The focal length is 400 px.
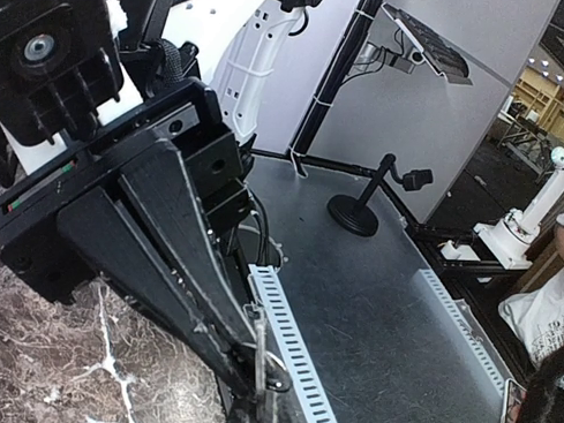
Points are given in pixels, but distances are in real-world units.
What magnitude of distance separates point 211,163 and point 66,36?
9.0cm

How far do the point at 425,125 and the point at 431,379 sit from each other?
33.71 inches

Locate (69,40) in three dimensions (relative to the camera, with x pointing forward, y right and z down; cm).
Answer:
(7.5, -4.7, -3.9)

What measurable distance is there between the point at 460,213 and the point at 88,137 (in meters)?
3.374

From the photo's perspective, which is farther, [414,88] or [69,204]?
[414,88]

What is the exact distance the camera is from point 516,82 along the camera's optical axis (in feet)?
4.121

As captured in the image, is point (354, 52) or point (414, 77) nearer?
point (354, 52)

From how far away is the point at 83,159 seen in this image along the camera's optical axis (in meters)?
0.123

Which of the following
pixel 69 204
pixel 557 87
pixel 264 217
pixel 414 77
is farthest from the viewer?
pixel 557 87

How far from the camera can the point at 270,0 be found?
0.383 metres

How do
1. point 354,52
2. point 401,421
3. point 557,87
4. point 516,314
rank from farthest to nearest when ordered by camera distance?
point 557,87
point 516,314
point 354,52
point 401,421

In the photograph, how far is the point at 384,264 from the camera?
706mm

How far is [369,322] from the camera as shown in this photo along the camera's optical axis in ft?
1.853

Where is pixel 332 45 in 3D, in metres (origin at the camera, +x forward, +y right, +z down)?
(0.743, 0.105, -0.331)

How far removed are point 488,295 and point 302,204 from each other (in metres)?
0.464

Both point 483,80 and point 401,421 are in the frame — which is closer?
point 401,421

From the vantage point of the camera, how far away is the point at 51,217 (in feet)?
0.367

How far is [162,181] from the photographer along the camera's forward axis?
0.389 ft

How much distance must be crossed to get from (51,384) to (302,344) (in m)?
0.299

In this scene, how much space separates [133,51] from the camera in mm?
183

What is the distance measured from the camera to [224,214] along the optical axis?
17.6 centimetres

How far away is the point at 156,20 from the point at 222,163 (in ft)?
0.314

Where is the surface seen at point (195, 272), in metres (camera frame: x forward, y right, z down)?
(0.111, -0.025, 0.018)
